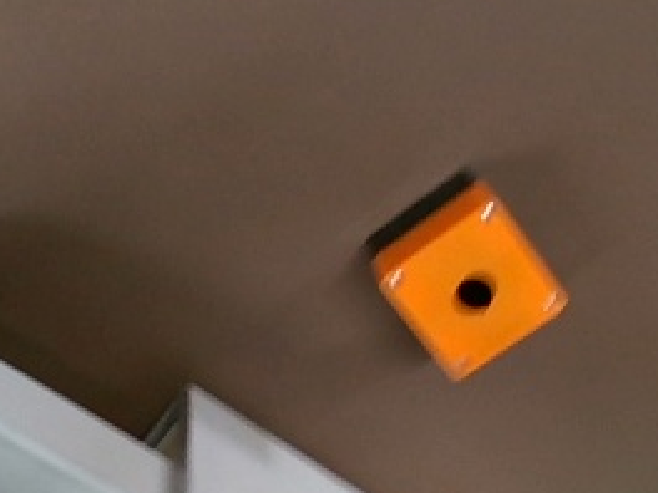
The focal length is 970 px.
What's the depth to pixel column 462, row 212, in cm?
Approximately 51.1cm.
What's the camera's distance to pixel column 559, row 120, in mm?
Approximately 552mm.
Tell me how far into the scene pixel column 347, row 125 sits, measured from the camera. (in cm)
Approximately 54.2cm.
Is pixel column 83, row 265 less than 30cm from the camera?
Nope.
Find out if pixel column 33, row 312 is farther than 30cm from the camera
Yep.
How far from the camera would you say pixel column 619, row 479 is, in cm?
Approximately 64.6cm.
